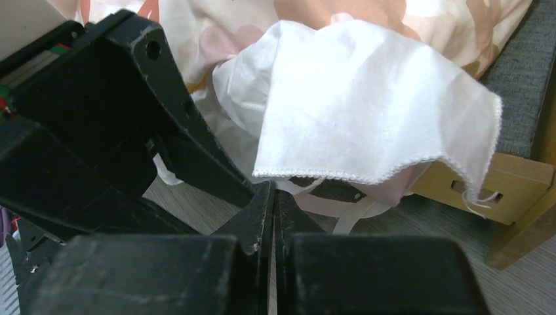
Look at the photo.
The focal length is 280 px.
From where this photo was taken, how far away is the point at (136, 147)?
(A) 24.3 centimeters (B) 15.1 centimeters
(B)

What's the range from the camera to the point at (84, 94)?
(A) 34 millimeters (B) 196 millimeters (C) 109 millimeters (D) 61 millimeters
(C)

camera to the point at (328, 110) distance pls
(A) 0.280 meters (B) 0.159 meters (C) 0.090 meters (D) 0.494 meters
(C)

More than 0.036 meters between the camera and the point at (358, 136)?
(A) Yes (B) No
(A)

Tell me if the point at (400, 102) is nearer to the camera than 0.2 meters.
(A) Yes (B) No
(A)

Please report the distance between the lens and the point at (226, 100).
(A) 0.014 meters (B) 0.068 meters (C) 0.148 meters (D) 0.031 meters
(C)

